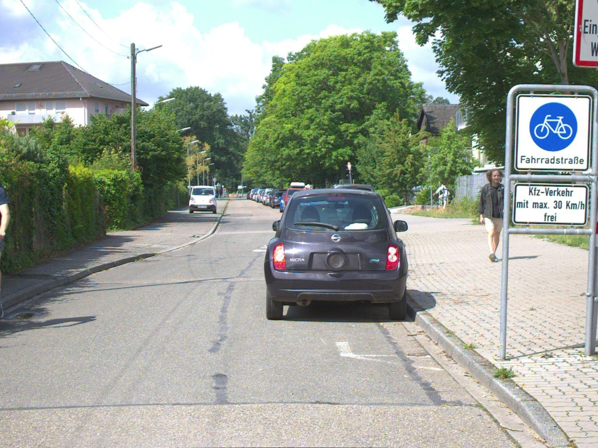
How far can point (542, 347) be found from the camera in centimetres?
1047

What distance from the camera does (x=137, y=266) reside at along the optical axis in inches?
1049

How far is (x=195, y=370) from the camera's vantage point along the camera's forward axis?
10550mm

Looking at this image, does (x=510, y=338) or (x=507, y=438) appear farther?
(x=510, y=338)

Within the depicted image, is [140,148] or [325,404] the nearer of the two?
[325,404]

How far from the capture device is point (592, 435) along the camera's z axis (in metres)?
7.53

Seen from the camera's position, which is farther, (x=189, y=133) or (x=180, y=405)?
(x=189, y=133)

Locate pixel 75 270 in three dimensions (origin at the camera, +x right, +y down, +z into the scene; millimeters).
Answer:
(-4157, 858, 23803)

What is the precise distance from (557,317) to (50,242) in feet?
54.8

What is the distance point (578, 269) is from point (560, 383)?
38.6 ft

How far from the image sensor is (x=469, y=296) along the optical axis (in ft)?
53.8

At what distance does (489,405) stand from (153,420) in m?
2.32

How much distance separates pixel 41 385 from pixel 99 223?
2835cm

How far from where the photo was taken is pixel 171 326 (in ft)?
46.3

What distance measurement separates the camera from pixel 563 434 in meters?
7.68

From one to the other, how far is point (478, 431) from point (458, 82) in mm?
34258

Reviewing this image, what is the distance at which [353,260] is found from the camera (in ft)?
47.4

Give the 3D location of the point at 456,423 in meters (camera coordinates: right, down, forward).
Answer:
(1.00, 1.26, 8.13)

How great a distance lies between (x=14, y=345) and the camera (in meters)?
12.7

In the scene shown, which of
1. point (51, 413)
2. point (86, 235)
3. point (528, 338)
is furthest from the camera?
point (86, 235)

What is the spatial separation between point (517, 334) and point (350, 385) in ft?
9.41

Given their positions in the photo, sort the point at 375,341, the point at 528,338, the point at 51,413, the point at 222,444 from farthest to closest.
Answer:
the point at 375,341 → the point at 528,338 → the point at 51,413 → the point at 222,444

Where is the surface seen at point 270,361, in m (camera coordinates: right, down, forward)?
(-0.25, 1.18, 11.04)
